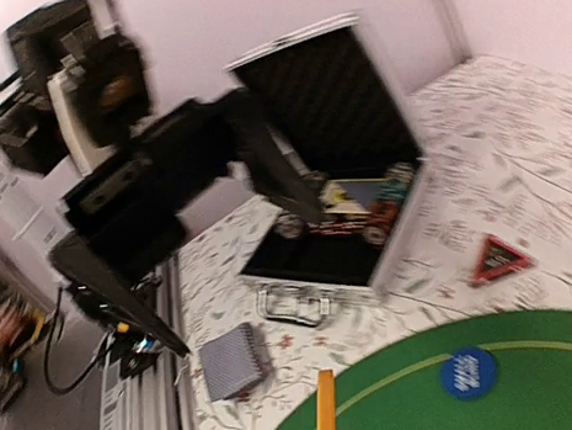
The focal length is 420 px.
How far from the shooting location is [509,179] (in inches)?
17.76

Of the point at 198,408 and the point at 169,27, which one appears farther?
the point at 169,27

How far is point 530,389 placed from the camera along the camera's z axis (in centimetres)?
26.7

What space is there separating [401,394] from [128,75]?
12.55 inches

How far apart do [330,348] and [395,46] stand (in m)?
0.600

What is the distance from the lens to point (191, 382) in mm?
484

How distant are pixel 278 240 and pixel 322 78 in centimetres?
22.0

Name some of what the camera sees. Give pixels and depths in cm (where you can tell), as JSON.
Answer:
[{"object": "orange disc", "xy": [325, 417]}, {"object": "black red-edged triangle", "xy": [498, 259], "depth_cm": 37.2}]

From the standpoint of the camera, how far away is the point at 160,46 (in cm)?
65.4

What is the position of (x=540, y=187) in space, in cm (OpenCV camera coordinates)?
(28.7, -3.4, 41.4)

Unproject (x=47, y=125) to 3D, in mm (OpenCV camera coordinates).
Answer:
(-176, -67, 272)

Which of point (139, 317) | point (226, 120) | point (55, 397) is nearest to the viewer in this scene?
point (139, 317)

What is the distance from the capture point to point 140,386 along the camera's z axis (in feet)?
1.732

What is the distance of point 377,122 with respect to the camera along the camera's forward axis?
1.712 feet

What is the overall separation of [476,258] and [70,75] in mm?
389

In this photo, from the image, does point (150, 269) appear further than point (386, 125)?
No

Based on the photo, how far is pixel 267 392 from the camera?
41.3 centimetres

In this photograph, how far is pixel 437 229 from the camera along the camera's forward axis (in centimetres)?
45.9
